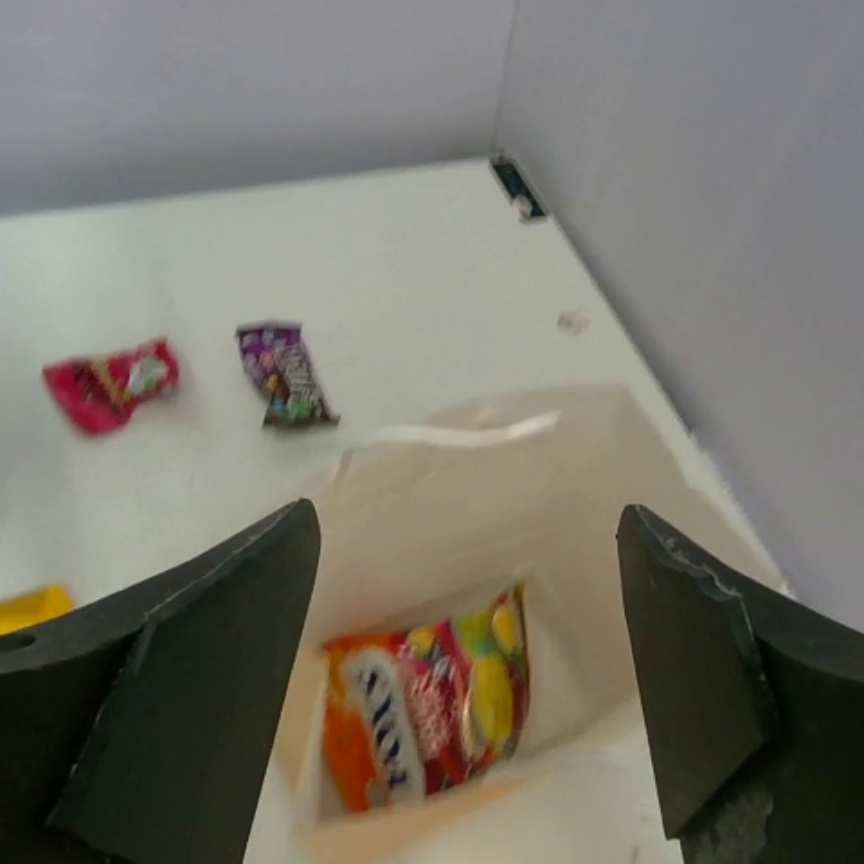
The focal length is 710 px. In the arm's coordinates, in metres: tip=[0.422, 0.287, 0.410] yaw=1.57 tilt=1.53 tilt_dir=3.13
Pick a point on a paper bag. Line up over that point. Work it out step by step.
Paper bag: pixel (510, 486)
Spot straight below the gripper: (379, 807)
Error right in the image ≈ 0.050 m
Error up in the image ≈ 0.139 m
Image right, in the arm's axes = (cos(yaw), sin(yaw)) = (cos(1.57), sin(1.57)) = (0.001, 1.000)
Image up, in the arm's axes = (-sin(yaw), cos(yaw)) = (-1.000, 0.001)
Move = error right · image right + error up · image up = 0.050 · (0.001, 1.000) + 0.139 · (-1.000, 0.001) = (-0.139, 0.050) m
Target = tip + move = (0.422, 0.287) + (-0.139, 0.050) = (0.283, 0.337) m
Distance to move = √((-0.139)² + 0.050²) = 0.148 m
Already lined up (within 0.02 m)? 0.148 ≥ 0.02, so no
